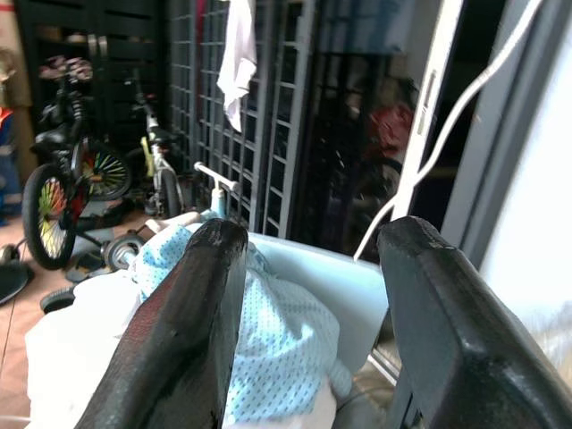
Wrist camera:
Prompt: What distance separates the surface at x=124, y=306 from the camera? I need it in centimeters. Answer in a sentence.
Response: The surface at x=124, y=306 has a depth from the camera of 37.2cm.

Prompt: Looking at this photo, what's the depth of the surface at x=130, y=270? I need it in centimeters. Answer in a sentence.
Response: The surface at x=130, y=270 lies at roughly 42.2cm from the camera.

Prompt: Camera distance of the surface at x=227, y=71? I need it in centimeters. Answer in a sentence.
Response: From the viewpoint of this photo, the surface at x=227, y=71 is 147.9cm away.

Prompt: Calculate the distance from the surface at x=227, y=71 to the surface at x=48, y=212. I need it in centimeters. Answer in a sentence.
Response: The surface at x=227, y=71 and the surface at x=48, y=212 are 94.1cm apart.

